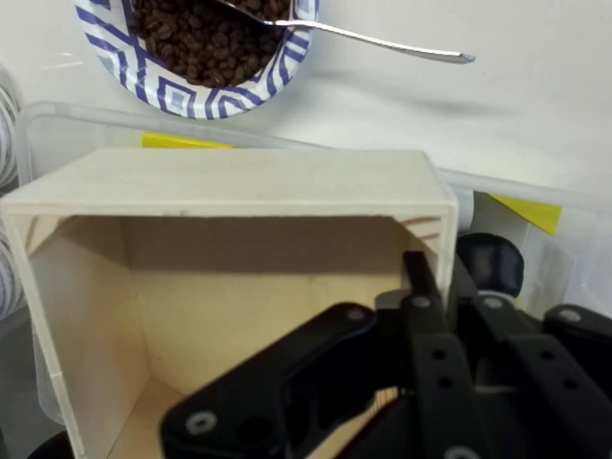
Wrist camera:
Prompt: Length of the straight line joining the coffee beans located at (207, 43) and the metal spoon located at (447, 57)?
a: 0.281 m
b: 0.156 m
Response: b

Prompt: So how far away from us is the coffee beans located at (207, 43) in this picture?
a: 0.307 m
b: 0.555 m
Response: a

